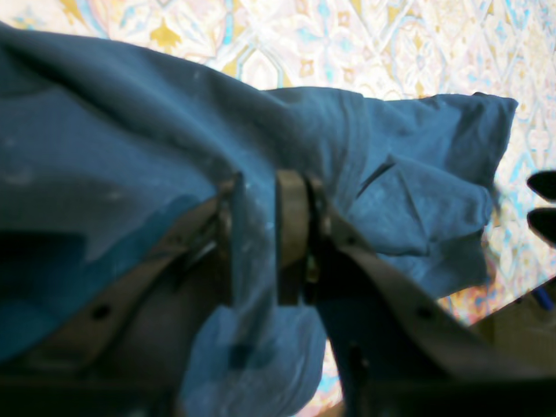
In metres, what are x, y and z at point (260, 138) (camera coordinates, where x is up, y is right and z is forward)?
(0.040, -0.010, 0.182)

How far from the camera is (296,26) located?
22.7 cm

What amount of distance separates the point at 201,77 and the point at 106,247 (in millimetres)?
97

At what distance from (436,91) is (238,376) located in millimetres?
319

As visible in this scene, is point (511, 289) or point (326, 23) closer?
point (326, 23)

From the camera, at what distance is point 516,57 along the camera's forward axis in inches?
17.31

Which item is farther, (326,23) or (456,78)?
(456,78)

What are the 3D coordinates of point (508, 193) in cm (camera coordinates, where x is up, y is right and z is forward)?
(2.0, 30.8, 42.7)

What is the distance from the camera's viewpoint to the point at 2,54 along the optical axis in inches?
4.75

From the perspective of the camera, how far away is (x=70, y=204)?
131 mm

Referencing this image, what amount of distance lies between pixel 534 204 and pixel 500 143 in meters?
0.229

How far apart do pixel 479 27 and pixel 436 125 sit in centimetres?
18.4

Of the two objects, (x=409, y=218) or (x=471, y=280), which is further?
(x=471, y=280)

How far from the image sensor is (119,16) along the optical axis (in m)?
0.162

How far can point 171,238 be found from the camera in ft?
0.279

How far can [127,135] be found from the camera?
14.5 centimetres

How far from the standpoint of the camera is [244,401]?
7.24 inches

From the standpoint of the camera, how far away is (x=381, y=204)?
0.234 m

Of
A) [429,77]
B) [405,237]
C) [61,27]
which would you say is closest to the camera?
[61,27]

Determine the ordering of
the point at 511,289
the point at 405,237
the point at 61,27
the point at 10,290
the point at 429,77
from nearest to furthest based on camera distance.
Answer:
1. the point at 10,290
2. the point at 61,27
3. the point at 405,237
4. the point at 429,77
5. the point at 511,289

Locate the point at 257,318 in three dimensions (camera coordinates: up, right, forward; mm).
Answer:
(-64, -12, 183)

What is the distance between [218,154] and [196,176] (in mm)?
17

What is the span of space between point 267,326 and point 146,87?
0.143 m
